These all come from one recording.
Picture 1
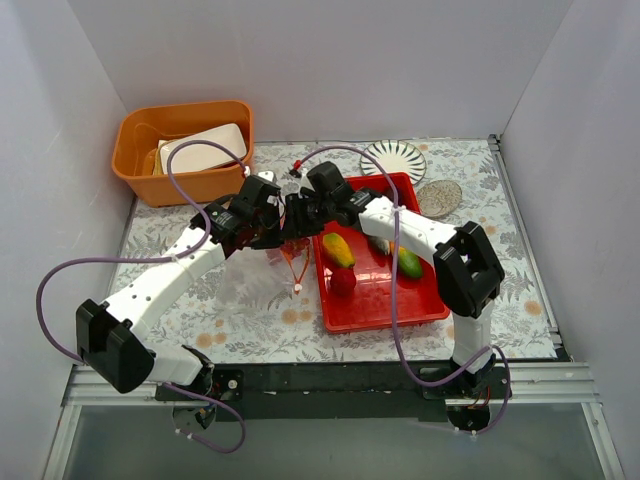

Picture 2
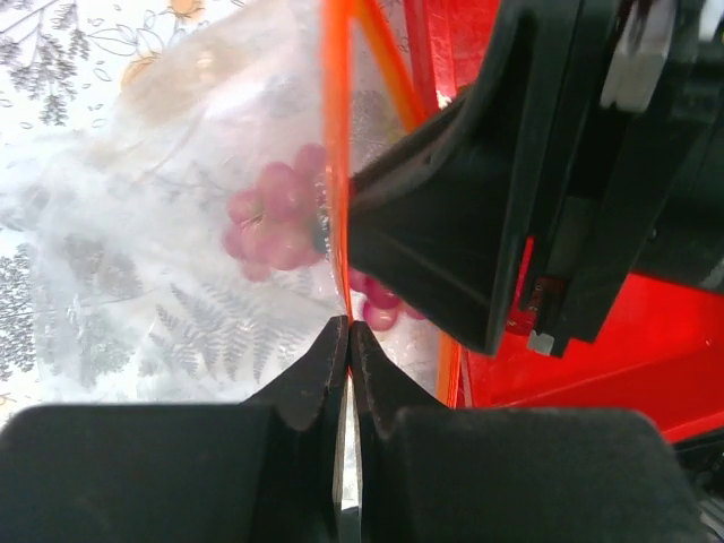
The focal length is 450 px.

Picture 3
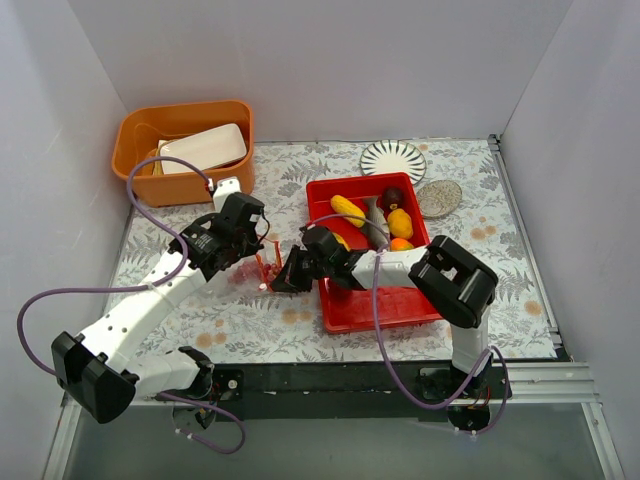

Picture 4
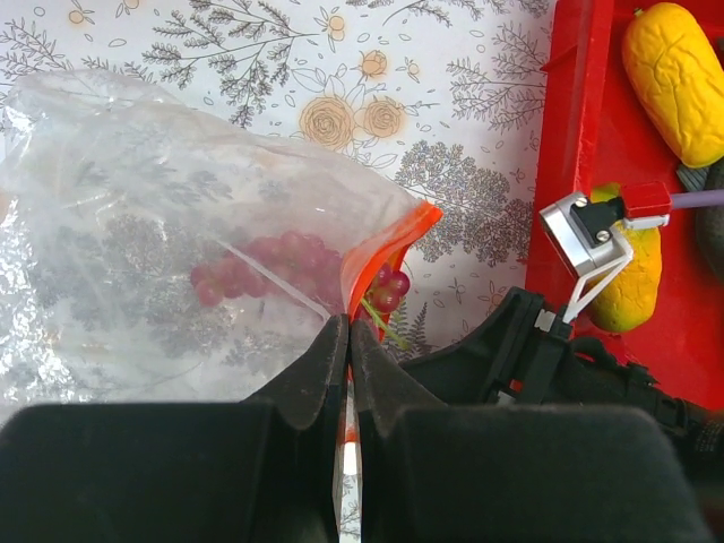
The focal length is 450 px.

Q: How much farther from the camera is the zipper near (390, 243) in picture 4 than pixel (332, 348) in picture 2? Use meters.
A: 0.058
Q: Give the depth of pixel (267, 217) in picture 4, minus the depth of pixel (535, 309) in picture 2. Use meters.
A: 0.186
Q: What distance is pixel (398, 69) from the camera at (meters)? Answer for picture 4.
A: 0.323
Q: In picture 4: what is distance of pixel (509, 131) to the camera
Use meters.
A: 0.339
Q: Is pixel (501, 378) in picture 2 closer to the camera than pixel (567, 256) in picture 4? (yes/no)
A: No
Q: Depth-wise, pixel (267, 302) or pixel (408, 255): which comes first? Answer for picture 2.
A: pixel (408, 255)
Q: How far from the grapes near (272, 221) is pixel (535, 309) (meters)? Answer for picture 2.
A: 0.209
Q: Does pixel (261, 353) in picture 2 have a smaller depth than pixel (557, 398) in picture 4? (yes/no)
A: No
